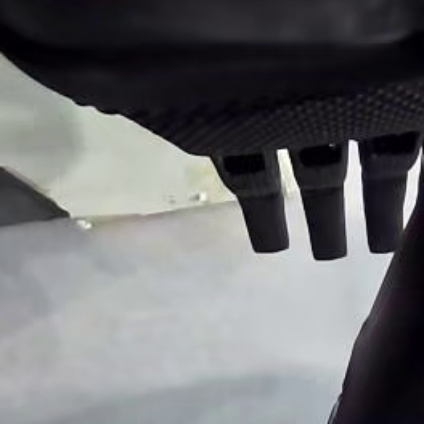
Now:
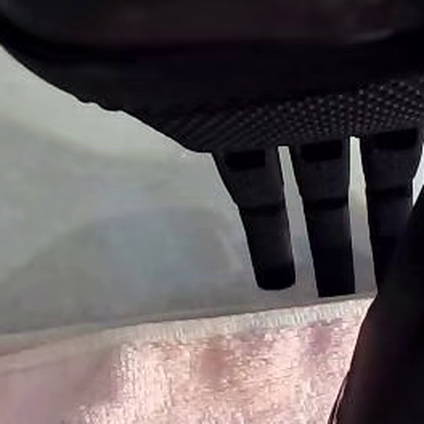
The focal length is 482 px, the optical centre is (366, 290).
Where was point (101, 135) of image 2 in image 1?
[297, 340]
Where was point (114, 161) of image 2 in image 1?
[303, 358]
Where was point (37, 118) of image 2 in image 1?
[256, 326]
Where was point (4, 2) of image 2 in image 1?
on the gripper
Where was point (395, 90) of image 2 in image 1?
on the gripper
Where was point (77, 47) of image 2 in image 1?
on the gripper
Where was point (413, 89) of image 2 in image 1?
on the gripper
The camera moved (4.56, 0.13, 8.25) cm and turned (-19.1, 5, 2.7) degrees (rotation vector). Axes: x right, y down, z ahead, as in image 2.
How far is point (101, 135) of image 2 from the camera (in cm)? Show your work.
Same point in image 1: (297, 340)
Lens distortion: small
Without the rotation = (297, 340) rotated by (19.1, -5, -2.7) degrees = (250, 181)
Parallax in x = 250 - 101 = 149 px
Pixels from centre = 250 - 366 = -116 px
Depth = (focal length * move right - pixels from centre * move ahead) / parallax = (482 * 4.56 - (-116) * 8.25) / 149 = (2197.92 - (-957)) / 149 = 3154.92 / 149 = 21.2 cm
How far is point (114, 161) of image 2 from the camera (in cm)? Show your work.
Same point in image 1: (303, 358)
Lens distortion: small
Without the rotation = (303, 358) rotated by (19.1, -5, -2.7) degrees = (258, 199)
Parallax in x = 258 - 114 = 144 px
Pixels from centre = 258 - 366 = -108 px
Depth = (focal length * move right - pixels from centre * move ahead) / parallax = (482 * 4.56 - (-108) * 8.25) / 144 = (2197.92 - (-891)) / 144 = 3088.92 / 144 = 21.5 cm
